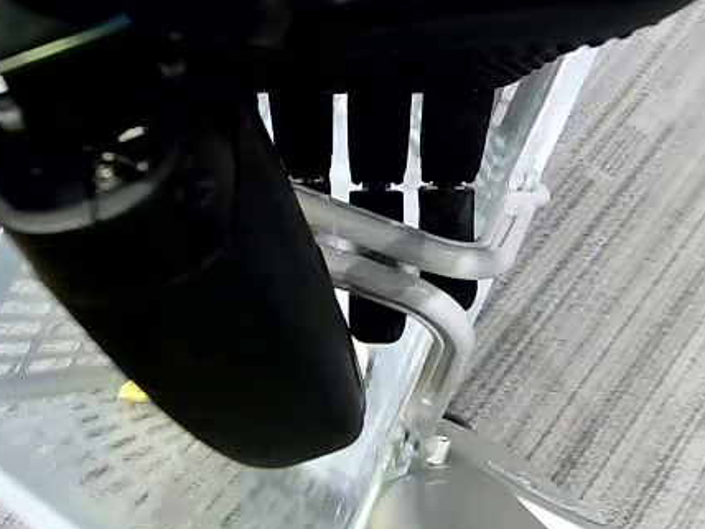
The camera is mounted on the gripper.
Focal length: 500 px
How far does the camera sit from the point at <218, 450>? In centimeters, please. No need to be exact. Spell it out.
nine centimetres

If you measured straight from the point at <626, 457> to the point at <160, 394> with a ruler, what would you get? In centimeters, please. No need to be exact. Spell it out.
sixty-three centimetres

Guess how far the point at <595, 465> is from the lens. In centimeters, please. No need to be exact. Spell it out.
fifty-seven centimetres

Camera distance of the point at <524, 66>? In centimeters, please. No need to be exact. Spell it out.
seven centimetres

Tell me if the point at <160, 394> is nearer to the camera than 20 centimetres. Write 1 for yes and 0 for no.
1

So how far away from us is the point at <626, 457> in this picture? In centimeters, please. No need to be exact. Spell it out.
fifty-seven centimetres

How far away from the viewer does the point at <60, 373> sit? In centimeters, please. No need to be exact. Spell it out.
thirty-two centimetres

